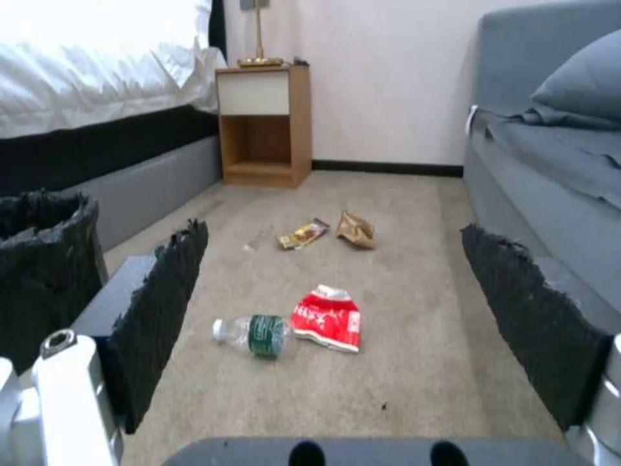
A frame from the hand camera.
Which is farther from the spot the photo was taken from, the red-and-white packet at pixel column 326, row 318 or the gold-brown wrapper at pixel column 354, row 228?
The gold-brown wrapper.
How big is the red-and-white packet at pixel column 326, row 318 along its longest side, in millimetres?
150 mm.
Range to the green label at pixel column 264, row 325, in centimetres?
63.7 cm.
